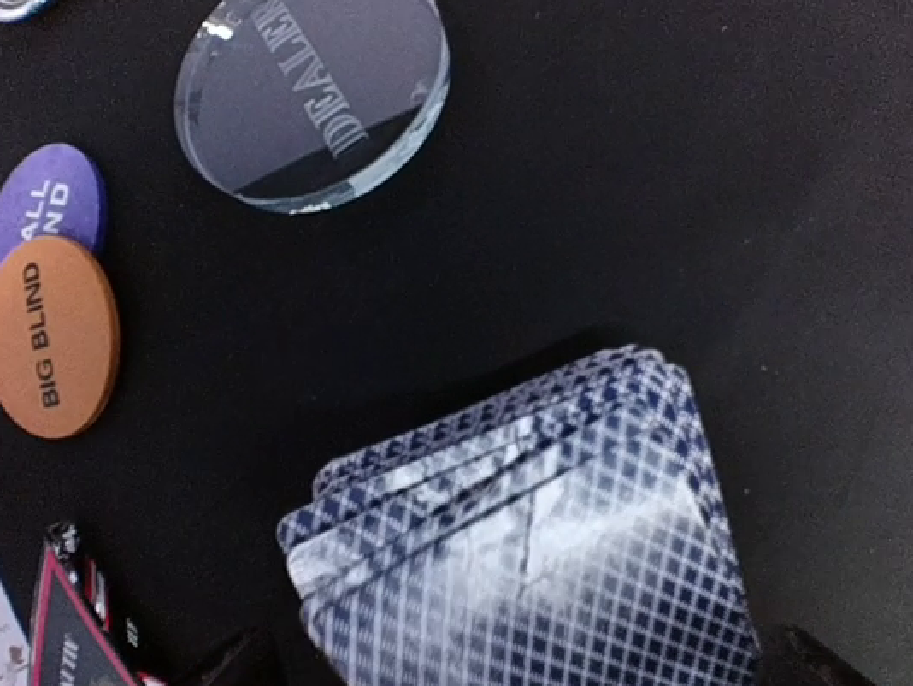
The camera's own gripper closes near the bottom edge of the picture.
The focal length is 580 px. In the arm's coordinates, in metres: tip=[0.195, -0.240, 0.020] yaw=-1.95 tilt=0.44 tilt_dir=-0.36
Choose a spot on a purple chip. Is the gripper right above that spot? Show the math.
Purple chip: at (53, 195)
Where the gripper would land: (520, 667)
Error right in the picture ~ -0.115 m
Error up in the picture ~ 0.096 m
Picture right, in the arm's axes = (cos(yaw), sin(yaw)) = (cos(-1.95), sin(-1.95)) = (-0.370, -0.929)
Picture up, in the arm's axes = (-sin(yaw), cos(yaw)) = (0.929, -0.370)
Move = error right * picture right + error up * picture up = -0.115 * (-0.370, -0.929) + 0.096 * (0.929, -0.370) = (0.132, 0.071) m
Target = tip + move = (0.195, -0.240) + (0.132, 0.071) = (0.327, -0.169) m
Distance to move = sqrt(0.132**2 + 0.071**2) = 0.150 m
Lined up (within 0.02 m)? 0.150 >= 0.02, so no
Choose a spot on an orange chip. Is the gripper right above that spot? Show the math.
Orange chip: at (50, 310)
Where the gripper would land: (520, 667)
Error right in the picture ~ -0.108 m
Error up in the picture ~ 0.067 m
Picture right, in the arm's axes = (cos(yaw), sin(yaw)) = (cos(-1.95), sin(-1.95)) = (-0.370, -0.929)
Picture up, in the arm's axes = (-sin(yaw), cos(yaw)) = (0.929, -0.370)
Move = error right * picture right + error up * picture up = -0.108 * (-0.370, -0.929) + 0.067 * (0.929, -0.370) = (0.102, 0.076) m
Target = tip + move = (0.195, -0.240) + (0.102, 0.076) = (0.297, -0.164) m
Distance to move = sqrt(0.102**2 + 0.076**2) = 0.127 m
Lined up (within 0.02 m)? 0.127 >= 0.02, so no
